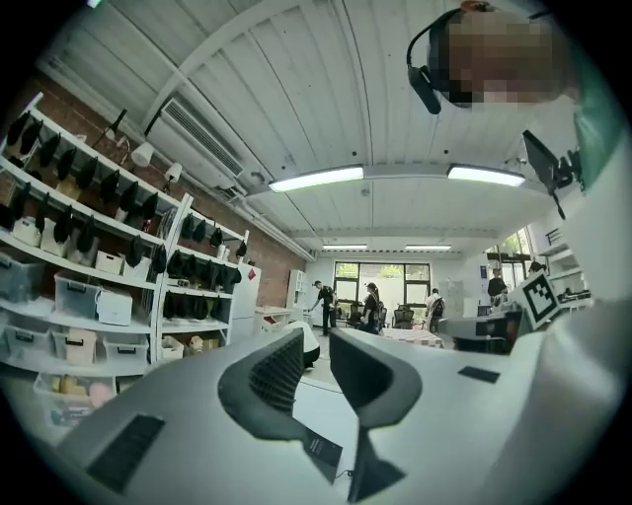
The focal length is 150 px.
Out of the point at <299, 235> and the point at <203, 251>, closest to the camera is the point at <203, 251>.
Out of the point at <258, 137> and the point at <441, 189>, closest to the camera is the point at <258, 137>.
Out of the point at <419, 188> and the point at <421, 253>, closest to the camera is the point at <419, 188>.
By my estimate, the point at <322, 365> is 2.40 m from the camera.
Measured in 3D, the distance from the point at <322, 365> to the point at <299, 235> is 3.45 m.
The distance separating the point at <441, 189> and the point at <421, 253> is roughly 3.42 m.
